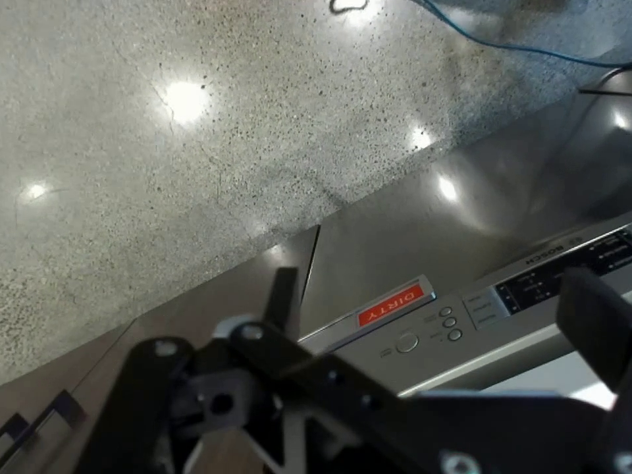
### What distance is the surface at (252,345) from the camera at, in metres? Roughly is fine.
0.11 m

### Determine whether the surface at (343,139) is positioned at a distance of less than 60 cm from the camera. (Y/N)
N

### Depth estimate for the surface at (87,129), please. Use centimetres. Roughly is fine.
118 cm

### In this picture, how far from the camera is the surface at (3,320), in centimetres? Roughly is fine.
137 cm

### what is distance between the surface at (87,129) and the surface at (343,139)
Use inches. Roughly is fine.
24 in

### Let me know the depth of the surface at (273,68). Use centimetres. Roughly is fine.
109 cm

